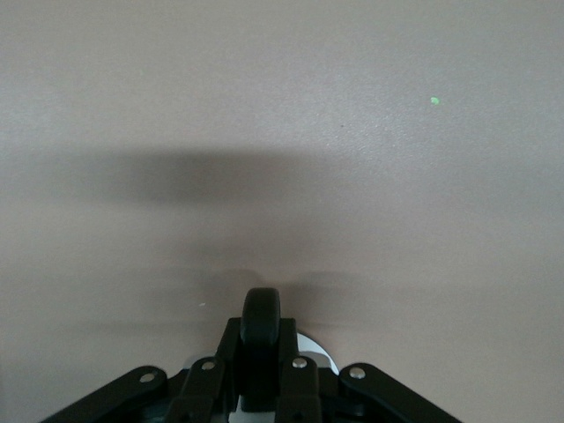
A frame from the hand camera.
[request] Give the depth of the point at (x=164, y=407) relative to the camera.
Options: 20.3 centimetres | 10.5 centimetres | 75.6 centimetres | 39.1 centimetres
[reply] 10.5 centimetres
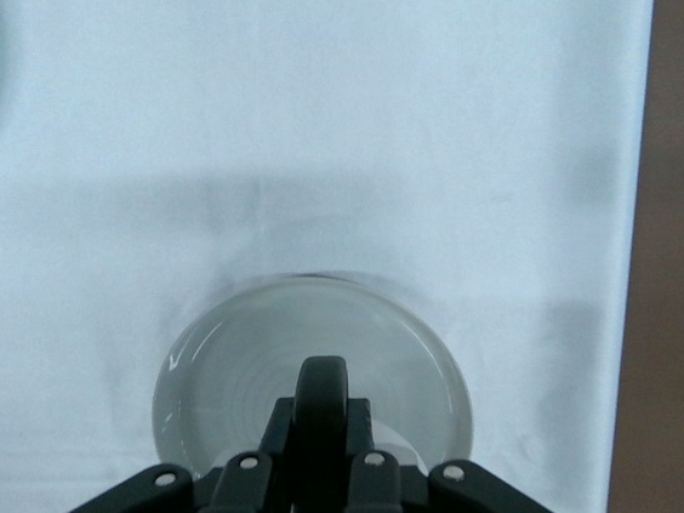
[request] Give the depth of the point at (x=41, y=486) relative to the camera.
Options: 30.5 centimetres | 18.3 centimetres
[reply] 30.5 centimetres
